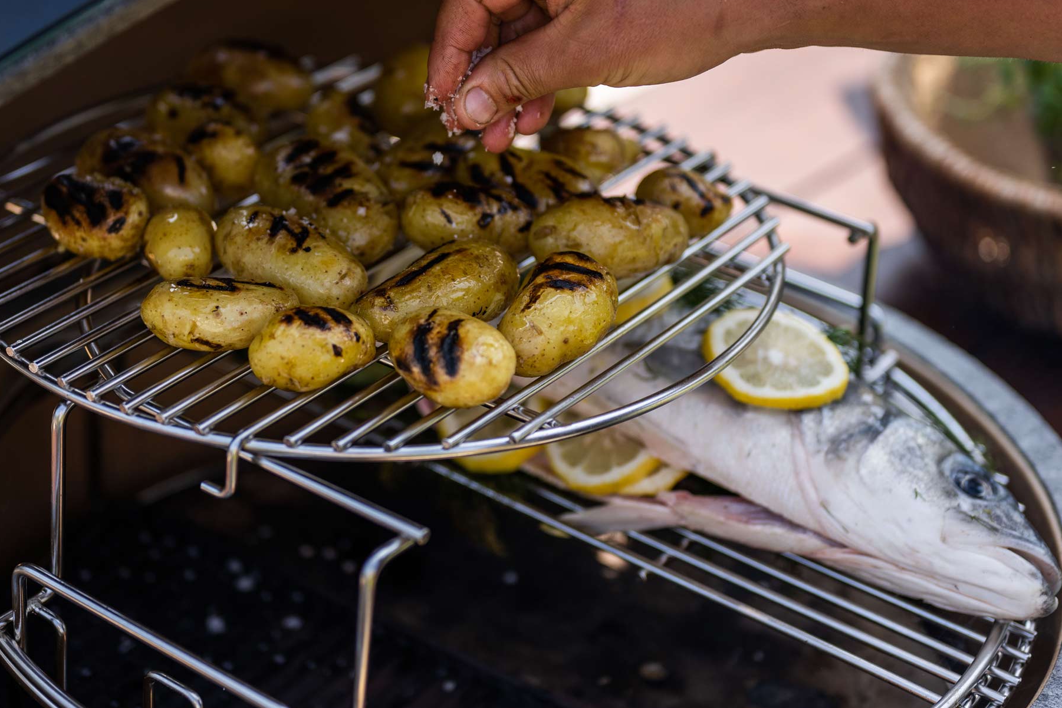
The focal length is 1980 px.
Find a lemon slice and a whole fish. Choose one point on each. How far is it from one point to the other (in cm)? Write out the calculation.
Lemon slice: at (777, 362), depth ≈ 75.0 cm
Whole fish: at (834, 489), depth ≈ 71.7 cm
Offset across the image ≈ 4.8 cm
Depth offset = 75.0 − 71.7 = 3.3 cm
Distance = √(offset across the image² + depth offset²) = √(4.8² + 3.3²) = 5.8 cm
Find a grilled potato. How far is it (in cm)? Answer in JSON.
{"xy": [443, 288], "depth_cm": 67.7}
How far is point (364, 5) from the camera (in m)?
0.864
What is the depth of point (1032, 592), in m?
0.680
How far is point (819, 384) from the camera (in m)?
0.738
